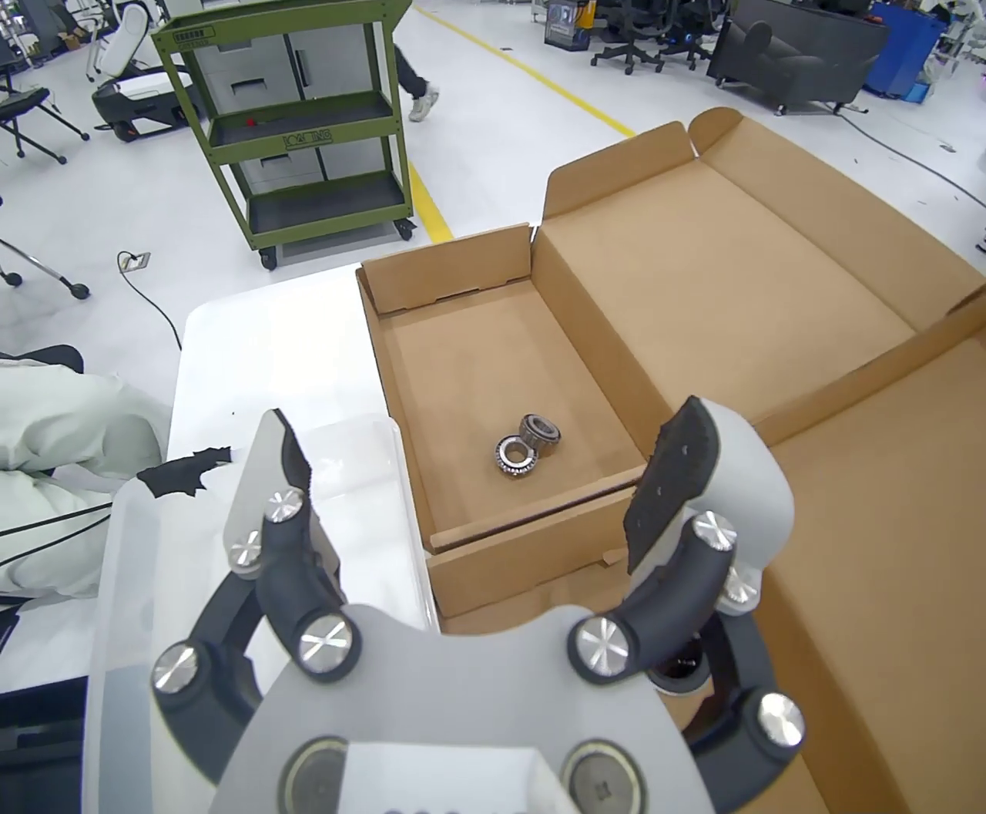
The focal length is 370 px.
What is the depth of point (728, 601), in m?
0.073
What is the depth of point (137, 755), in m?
0.224
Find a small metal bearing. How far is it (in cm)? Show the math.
Position in the image: (511, 445)
Opposite edges: (498, 443), (530, 470)
Apparent size = sqrt((530 - 498)**2 + (470 - 443)**2) = 42 px
Actual size ~ 3.7 cm
Distance = focal length * actual size / apparent size = 370 * 3.7 / 42 = 32.6 cm
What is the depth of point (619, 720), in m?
0.049
